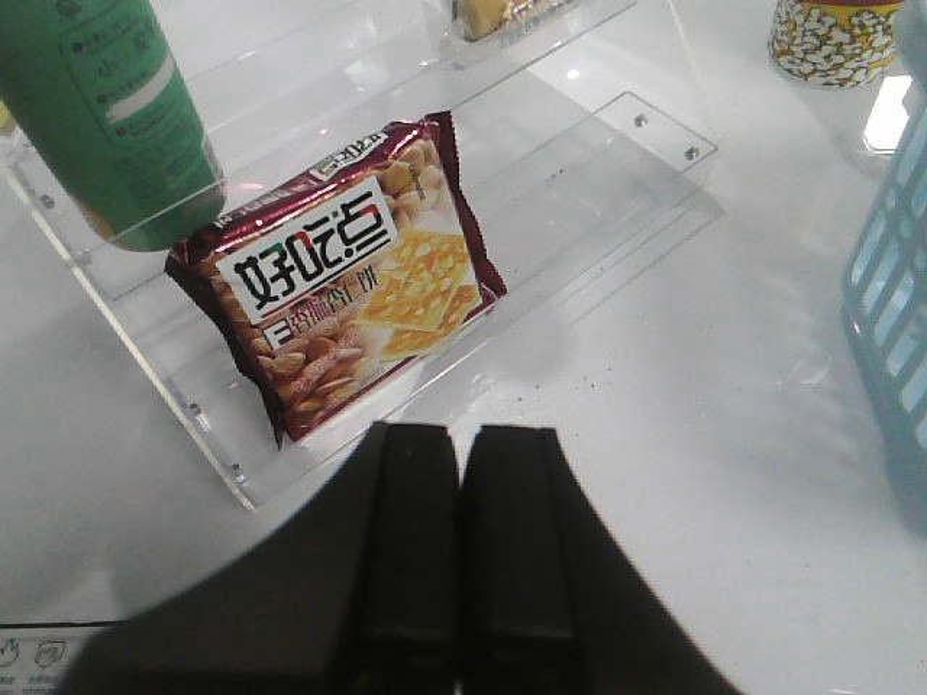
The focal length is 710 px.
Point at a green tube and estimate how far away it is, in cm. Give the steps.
Pixel: (109, 118)
Endpoints: (33, 146), (184, 82)
Size in pixels = sqrt((184 - 33)^2 + (146 - 82)^2) = 164 px
True size: about 6.3 cm
Depth = focal length * true size / size in pixels = 710 * 6.3 / 164 = 27.3 cm
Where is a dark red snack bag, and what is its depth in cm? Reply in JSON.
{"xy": [346, 281], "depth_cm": 33.3}
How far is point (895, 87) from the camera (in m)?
0.519
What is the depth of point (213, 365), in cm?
41.3
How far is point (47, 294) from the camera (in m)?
0.453
